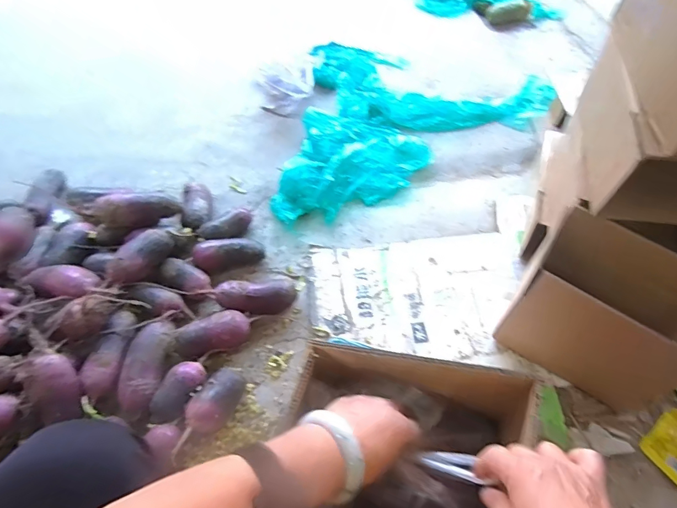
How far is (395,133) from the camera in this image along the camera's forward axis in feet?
3.522

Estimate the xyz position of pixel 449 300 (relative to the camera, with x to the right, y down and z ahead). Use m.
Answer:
(0.225, 0.092, 0.836)

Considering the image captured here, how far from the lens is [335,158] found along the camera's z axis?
3.223 feet

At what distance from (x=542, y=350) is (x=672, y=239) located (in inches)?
11.87

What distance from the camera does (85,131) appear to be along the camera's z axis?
1.153 metres

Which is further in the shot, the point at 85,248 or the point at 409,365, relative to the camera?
the point at 85,248

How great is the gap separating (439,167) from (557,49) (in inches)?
28.90

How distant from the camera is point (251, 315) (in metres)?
0.799

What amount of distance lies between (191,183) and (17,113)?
0.574 m

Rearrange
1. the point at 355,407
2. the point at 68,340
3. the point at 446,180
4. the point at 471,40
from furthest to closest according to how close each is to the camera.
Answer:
the point at 471,40 > the point at 446,180 > the point at 68,340 > the point at 355,407

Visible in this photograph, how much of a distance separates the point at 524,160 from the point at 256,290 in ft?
2.420

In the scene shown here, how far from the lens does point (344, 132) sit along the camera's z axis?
103.8cm

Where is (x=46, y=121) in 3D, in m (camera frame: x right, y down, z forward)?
(-0.726, -0.332, 1.150)

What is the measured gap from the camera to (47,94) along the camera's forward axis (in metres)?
1.218

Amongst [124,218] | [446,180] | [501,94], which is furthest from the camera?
[501,94]

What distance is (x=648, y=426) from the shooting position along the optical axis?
2.245ft

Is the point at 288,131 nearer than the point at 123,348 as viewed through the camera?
No

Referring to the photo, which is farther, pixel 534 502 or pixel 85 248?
pixel 85 248

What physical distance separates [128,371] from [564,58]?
4.931 feet

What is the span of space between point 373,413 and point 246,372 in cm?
44.3

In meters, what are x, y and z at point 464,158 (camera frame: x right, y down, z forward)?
(0.329, -0.248, 1.074)

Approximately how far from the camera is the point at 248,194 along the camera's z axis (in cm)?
100.7

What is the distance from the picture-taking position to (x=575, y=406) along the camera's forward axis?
723 millimetres
